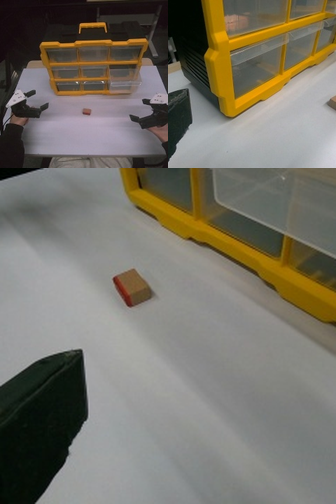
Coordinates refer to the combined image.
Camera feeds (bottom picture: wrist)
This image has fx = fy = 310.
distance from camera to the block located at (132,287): 291 millimetres
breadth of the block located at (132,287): 27 millimetres
